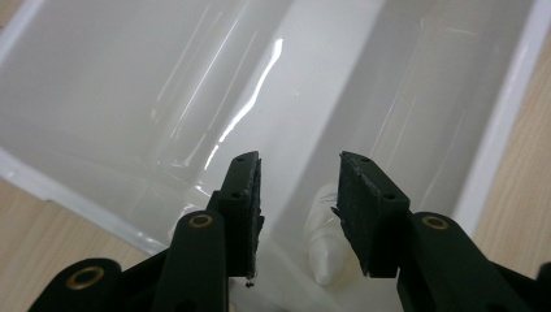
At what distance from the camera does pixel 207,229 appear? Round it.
about 7 cm
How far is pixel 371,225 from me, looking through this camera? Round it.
about 8 cm
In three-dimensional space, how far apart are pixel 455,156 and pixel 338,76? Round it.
about 11 cm
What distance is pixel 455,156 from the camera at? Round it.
about 21 cm
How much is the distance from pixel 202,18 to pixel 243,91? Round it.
about 8 cm
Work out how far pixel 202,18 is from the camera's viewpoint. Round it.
about 24 cm
